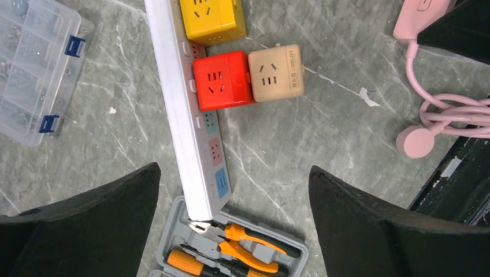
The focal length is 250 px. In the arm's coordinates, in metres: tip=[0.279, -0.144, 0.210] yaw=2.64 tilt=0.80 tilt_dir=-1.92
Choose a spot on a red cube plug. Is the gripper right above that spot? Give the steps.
Red cube plug: pixel (222, 71)
Spot straight below the gripper: (263, 138)
Error right in the picture ≈ -0.040 m
Error up in the picture ≈ 0.079 m
Picture right, in the arm's axes = (cos(yaw), sin(yaw)) = (cos(2.64), sin(2.64)) = (-0.877, 0.481)
Picture up, in the arm's axes = (-sin(yaw), cos(yaw)) = (-0.481, -0.877)
Move = error right × picture right + error up × picture up = -0.040 × (-0.877, 0.481) + 0.079 × (-0.481, -0.877) = (-0.003, -0.089) m
Target = tip + move = (0.279, -0.144) + (-0.003, -0.089) = (0.276, -0.233) m
Distance to move = √((-0.003)² + (-0.089)²) = 0.089 m
Lined up (within 0.02 m)? 0.089 ≥ 0.02, so no
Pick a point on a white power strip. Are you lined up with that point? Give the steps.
White power strip: pixel (195, 128)
Spot straight below the gripper: (263, 138)
Error right in the picture ≈ -0.070 m
Error up in the picture ≈ 0.017 m
Picture right, in the arm's axes = (cos(yaw), sin(yaw)) = (cos(2.64), sin(2.64)) = (-0.877, 0.481)
Picture up, in the arm's axes = (-sin(yaw), cos(yaw)) = (-0.481, -0.877)
Move = error right × picture right + error up × picture up = -0.070 × (-0.877, 0.481) + 0.017 × (-0.481, -0.877) = (0.053, -0.049) m
Target = tip + move = (0.279, -0.144) + (0.053, -0.049) = (0.332, -0.193) m
Distance to move = √(0.053² + (-0.049)²) = 0.072 m
Lined up (within 0.02 m)? 0.072 ≥ 0.02, so no
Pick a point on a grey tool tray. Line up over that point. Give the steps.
Grey tool tray: pixel (177, 235)
Spot straight below the gripper: (263, 138)
Error right in the picture ≈ -0.127 m
Error up in the picture ≈ -0.151 m
Picture right, in the arm's axes = (cos(yaw), sin(yaw)) = (cos(2.64), sin(2.64)) = (-0.877, 0.481)
Picture up, in the arm's axes = (-sin(yaw), cos(yaw)) = (-0.481, -0.877)
Move = error right × picture right + error up × picture up = -0.127 × (-0.877, 0.481) + (-0.151) × (-0.481, -0.877) = (0.184, 0.071) m
Target = tip + move = (0.279, -0.144) + (0.184, 0.071) = (0.463, -0.073) m
Distance to move = √(0.184² + 0.071²) = 0.197 m
Lined up before moving (within 0.02 m)? 0.197 ≥ 0.02, so no
